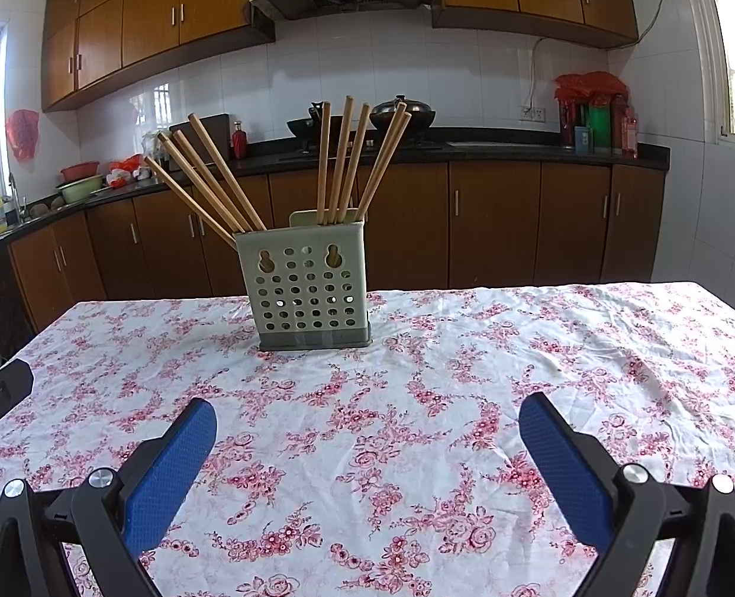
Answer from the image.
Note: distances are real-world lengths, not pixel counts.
The distance from point column 212, row 6 to point column 321, row 37 is 0.62 m.
The z-distance from the camera to point column 493, row 461 is 0.24 m.
The distance between the camera and point column 129, row 109 comes out to 1.74 m.
From the viewpoint of this photo, point column 212, row 6 is 1.20 m away.
The scene depth at point column 321, row 37 is 1.57 m.
Looking through the camera, point column 240, row 368 is about 0.36 m away.
The camera is separated from point column 289, row 90 by 1.70 m.
